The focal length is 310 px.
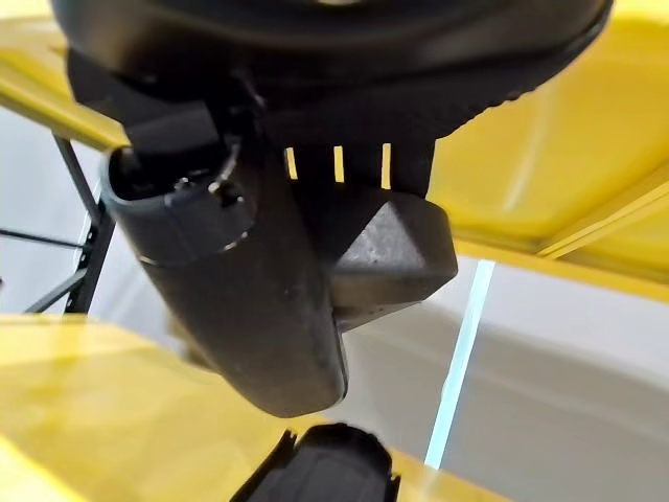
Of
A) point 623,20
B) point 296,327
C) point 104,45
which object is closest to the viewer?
point 104,45

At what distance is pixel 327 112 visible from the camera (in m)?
0.061

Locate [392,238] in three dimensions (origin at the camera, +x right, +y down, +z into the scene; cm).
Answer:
(1.7, -0.6, 8.8)

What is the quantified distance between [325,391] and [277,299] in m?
0.035

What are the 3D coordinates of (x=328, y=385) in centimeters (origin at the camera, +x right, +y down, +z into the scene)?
(-0.1, 3.3, 8.2)

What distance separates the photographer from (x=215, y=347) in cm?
6.5

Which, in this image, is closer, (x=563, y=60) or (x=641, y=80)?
(x=563, y=60)

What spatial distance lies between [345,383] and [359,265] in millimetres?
35

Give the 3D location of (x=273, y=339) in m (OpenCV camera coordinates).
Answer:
(-0.013, 0.017, 0.067)

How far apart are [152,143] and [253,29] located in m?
0.024

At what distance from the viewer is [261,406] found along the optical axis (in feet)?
0.269

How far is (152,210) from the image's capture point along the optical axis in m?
0.049

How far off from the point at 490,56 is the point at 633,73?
179mm

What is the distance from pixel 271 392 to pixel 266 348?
0.63 inches

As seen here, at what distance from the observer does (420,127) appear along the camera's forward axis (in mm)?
64

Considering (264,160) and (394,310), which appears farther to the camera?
(394,310)

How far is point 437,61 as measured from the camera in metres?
0.050

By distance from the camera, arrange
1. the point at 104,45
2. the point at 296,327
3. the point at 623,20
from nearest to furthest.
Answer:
the point at 104,45 < the point at 296,327 < the point at 623,20

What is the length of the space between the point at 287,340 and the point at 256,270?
20 millimetres

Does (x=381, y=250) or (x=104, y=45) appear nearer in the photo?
(x=104, y=45)

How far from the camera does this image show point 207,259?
5.3 cm

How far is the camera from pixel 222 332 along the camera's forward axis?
6.2 cm

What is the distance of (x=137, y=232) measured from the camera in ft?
0.167
